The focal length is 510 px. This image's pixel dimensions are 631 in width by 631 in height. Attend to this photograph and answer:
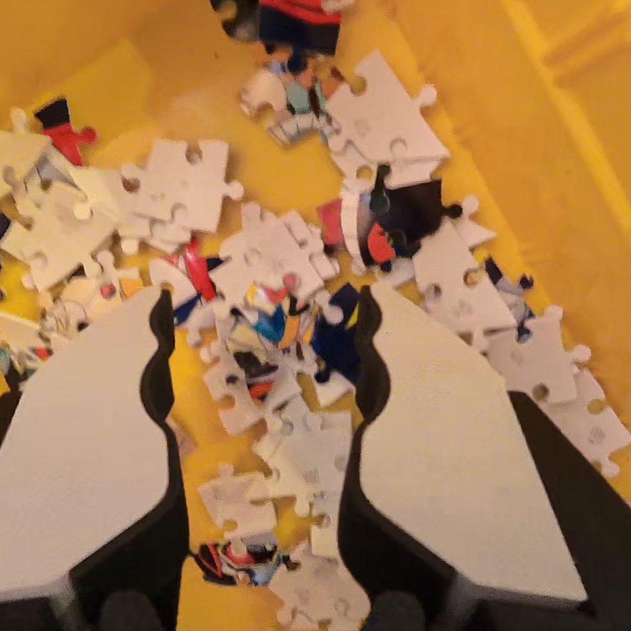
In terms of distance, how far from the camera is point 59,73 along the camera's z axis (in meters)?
0.159

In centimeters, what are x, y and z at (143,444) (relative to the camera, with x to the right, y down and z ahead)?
(-2.8, 2.1, 7.7)

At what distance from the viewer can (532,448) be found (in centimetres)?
8.3

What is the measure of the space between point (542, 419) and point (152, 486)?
0.210ft

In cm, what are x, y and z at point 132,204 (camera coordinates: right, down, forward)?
(-6.1, -3.6, 16.4)

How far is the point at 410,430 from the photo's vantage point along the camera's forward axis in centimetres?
8.4

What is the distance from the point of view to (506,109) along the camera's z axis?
0.488ft

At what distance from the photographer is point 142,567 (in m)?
0.066

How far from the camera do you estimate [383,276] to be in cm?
17.8

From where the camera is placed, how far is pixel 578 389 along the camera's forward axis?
187 millimetres

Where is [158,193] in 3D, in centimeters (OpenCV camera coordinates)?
(-5.3, -3.9, 16.5)

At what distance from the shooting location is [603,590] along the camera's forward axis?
0.064 meters

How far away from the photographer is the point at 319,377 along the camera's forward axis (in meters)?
0.175
